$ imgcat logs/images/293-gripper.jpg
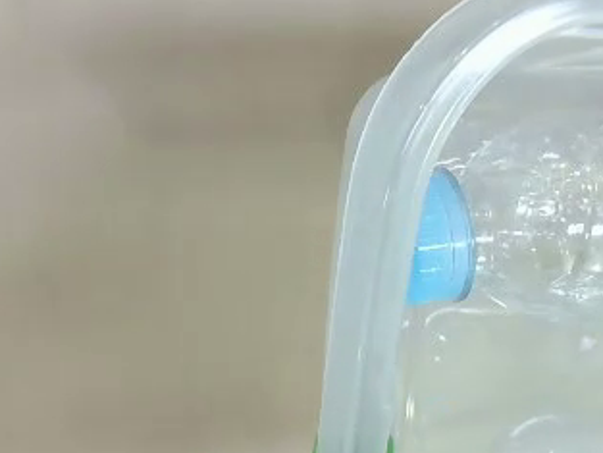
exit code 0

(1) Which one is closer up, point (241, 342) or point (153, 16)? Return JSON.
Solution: {"estimate": "point (153, 16)"}
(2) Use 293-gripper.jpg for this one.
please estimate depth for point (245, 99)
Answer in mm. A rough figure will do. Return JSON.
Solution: {"estimate_mm": 348}
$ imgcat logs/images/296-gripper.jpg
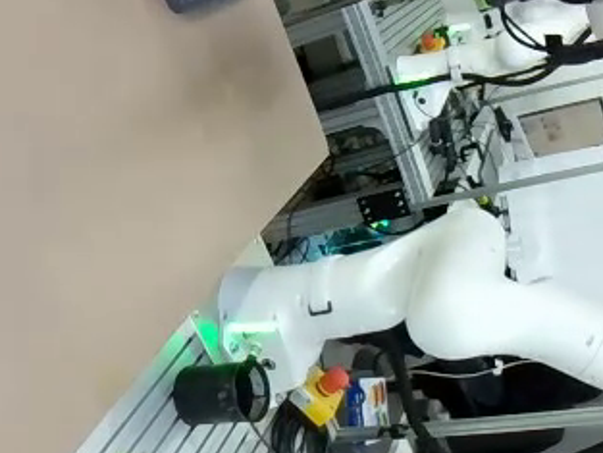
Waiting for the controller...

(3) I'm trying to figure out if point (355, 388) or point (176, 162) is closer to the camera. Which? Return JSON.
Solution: {"estimate": "point (176, 162)"}
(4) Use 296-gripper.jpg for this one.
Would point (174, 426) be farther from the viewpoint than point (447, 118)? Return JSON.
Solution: {"estimate": false}
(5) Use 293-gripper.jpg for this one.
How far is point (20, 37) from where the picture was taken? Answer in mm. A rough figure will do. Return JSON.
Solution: {"estimate_mm": 315}
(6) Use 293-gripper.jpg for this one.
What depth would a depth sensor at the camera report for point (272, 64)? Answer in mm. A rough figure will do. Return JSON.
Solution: {"estimate_mm": 347}
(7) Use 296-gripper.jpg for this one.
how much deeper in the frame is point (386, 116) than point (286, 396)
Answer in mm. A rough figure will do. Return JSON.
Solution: {"estimate_mm": 863}
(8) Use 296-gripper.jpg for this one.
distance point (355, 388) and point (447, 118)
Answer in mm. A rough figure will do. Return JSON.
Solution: {"estimate_mm": 1184}
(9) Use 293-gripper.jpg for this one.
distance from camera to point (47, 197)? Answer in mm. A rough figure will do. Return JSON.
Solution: {"estimate_mm": 337}
